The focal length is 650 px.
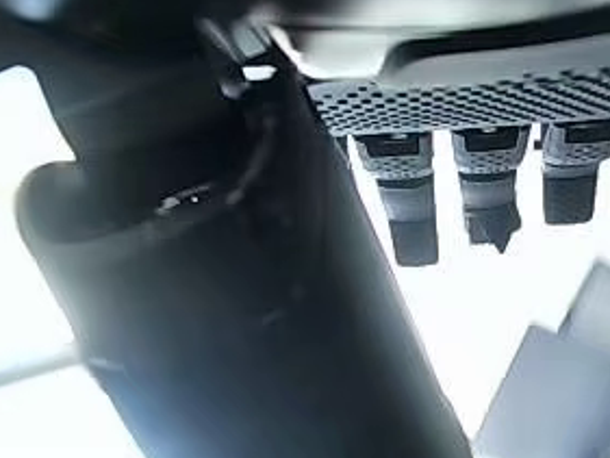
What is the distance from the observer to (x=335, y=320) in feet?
0.234

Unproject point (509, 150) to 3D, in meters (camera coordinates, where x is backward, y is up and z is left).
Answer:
(-0.154, 0.019, -0.049)

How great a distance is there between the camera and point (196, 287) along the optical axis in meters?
0.067

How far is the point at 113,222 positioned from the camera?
0.220ft

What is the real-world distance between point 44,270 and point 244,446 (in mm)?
28

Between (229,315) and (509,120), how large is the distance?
0.189ft

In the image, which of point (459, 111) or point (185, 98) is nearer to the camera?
point (185, 98)

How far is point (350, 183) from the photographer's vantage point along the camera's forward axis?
0.250ft

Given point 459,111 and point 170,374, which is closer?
point 170,374

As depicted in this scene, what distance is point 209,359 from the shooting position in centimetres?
7.1

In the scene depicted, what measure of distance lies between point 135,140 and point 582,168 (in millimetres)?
131

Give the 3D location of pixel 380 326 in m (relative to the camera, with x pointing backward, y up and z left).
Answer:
(-0.075, -0.011, -0.009)

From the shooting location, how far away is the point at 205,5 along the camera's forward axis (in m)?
0.057

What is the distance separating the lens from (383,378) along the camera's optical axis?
7.6 centimetres

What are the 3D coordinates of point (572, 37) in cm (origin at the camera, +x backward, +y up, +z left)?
(-5.8, 1.7, -2.4)

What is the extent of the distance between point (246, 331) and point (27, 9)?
3.4cm

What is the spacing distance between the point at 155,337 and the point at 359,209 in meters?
0.026

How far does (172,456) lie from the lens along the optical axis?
0.079 m

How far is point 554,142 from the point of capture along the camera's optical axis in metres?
0.154

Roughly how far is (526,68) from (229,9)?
31mm
